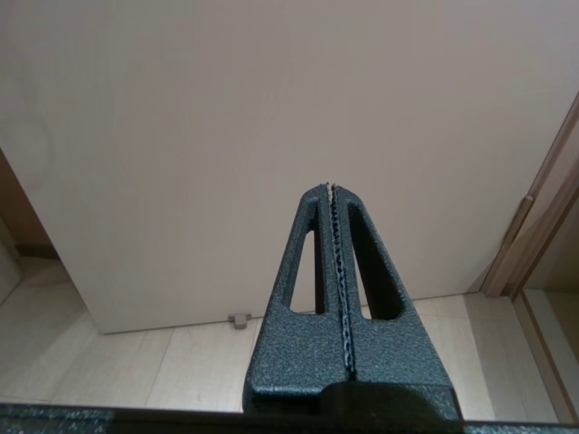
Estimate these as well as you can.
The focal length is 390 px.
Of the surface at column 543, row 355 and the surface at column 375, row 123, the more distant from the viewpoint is the surface at column 543, row 355.
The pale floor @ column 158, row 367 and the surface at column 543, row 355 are 78 cm apart.
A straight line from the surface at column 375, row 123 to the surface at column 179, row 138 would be 29 cm long.
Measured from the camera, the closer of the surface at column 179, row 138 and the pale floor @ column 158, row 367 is the surface at column 179, row 138.
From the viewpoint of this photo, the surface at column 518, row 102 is 58 cm away.
